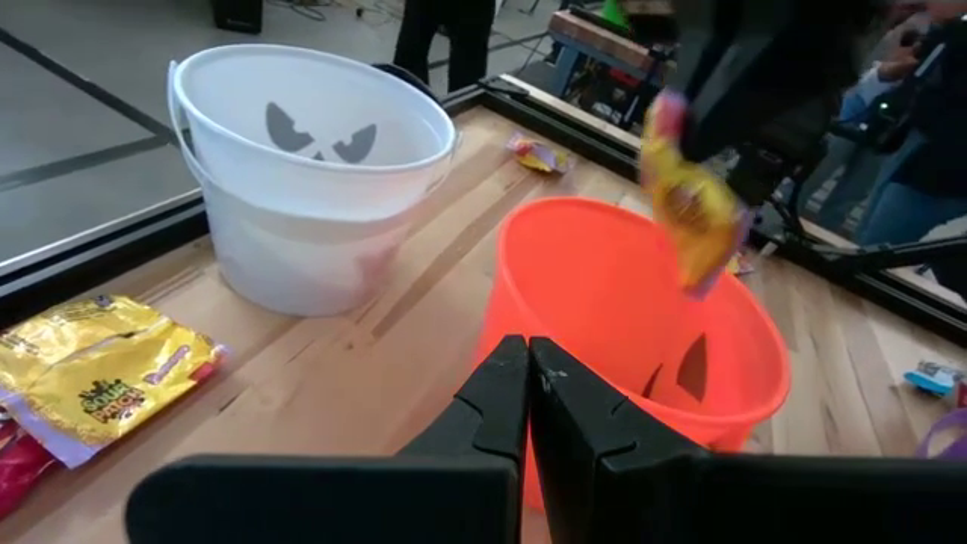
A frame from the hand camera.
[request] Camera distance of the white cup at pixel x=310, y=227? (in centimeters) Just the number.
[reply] 24.1
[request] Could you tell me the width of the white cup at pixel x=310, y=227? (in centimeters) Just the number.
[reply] 14.4
